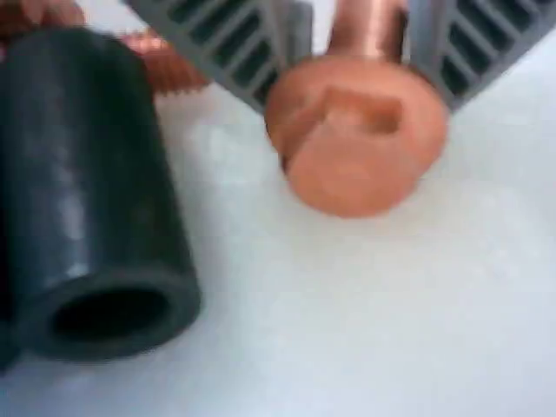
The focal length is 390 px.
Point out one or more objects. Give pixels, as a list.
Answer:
- copper bolt [357, 140]
- loose sleeve [88, 200]

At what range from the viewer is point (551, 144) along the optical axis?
0.363ft

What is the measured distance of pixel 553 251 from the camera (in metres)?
0.126

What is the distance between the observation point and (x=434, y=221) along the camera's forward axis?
0.123 m

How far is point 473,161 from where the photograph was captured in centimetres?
11.4
